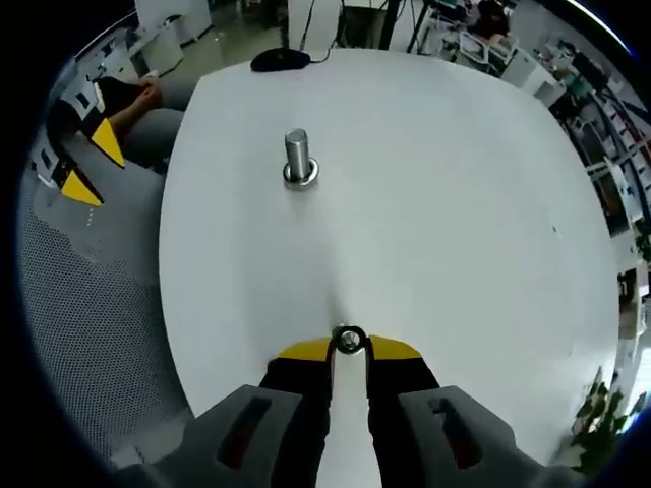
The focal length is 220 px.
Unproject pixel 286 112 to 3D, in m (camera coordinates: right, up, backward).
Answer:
(-0.076, 0.182, -0.253)

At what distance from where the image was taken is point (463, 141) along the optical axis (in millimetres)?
267

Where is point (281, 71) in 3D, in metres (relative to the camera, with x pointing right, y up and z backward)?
(-0.108, 0.311, -0.287)

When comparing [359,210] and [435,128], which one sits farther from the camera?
[435,128]

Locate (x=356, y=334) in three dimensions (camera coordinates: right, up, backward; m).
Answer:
(0.010, -0.058, -0.127)

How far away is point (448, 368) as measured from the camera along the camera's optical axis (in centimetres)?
17.9

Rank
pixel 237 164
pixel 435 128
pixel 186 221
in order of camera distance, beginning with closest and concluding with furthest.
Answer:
pixel 186 221 < pixel 237 164 < pixel 435 128

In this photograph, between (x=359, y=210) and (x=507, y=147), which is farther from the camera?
(x=507, y=147)

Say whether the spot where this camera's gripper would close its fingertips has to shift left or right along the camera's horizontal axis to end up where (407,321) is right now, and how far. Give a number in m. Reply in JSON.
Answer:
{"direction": "right", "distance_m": 0.053}

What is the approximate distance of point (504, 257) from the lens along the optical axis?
21.9cm

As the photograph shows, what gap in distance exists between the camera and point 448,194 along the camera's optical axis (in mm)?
235

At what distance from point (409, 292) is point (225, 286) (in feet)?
0.592

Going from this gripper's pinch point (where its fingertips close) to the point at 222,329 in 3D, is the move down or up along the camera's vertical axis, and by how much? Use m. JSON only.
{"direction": "down", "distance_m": 0.029}

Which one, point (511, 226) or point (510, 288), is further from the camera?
point (511, 226)

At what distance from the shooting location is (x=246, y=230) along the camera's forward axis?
0.204 metres

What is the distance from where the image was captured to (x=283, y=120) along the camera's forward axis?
0.248m

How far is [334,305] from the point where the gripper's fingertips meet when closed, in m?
0.065

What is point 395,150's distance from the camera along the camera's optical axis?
0.806 feet

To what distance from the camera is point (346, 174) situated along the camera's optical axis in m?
0.229

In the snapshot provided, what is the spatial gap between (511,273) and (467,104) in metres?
0.332

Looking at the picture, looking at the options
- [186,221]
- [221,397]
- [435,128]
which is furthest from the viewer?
[435,128]

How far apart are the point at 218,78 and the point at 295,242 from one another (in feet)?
1.285

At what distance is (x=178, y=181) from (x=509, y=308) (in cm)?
45.4

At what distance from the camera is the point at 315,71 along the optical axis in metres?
0.290

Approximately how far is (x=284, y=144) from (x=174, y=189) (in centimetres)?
15.6

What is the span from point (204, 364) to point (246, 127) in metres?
0.292

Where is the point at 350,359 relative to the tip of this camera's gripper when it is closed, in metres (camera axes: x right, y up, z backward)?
(-0.002, -0.052, -0.050)
